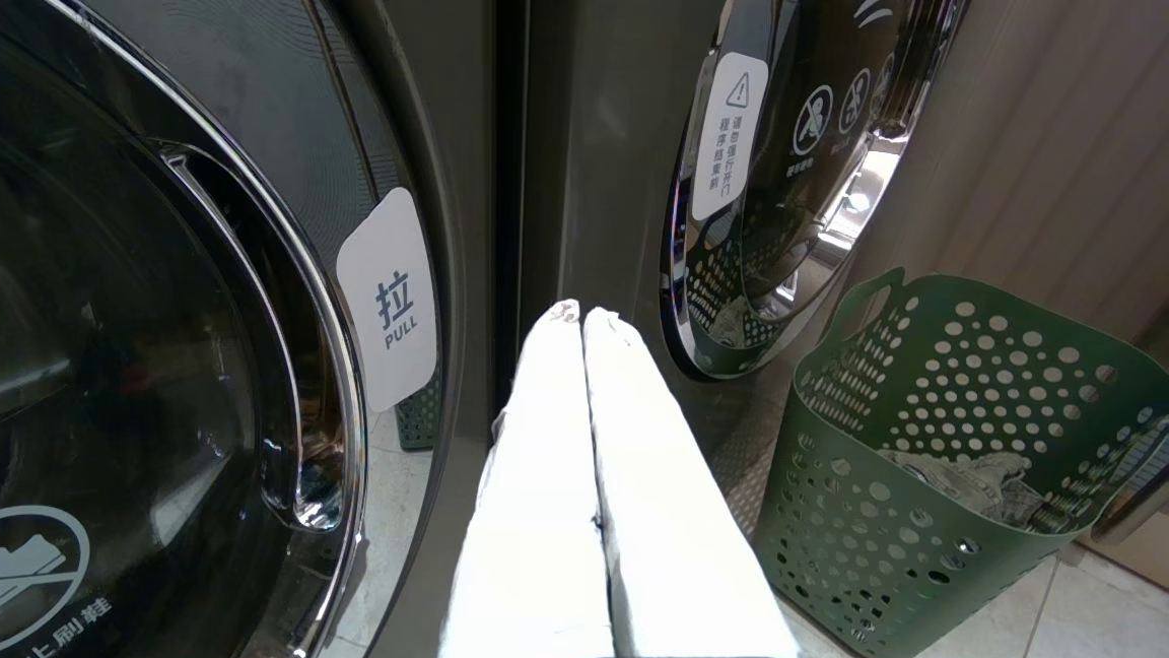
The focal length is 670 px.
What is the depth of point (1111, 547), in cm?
84.9
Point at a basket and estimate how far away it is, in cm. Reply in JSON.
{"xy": [972, 377], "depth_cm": 85.0}
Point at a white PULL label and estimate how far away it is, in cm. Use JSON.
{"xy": [738, 87], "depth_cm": 38.8}
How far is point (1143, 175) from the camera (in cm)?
108.8
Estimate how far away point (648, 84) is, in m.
0.342
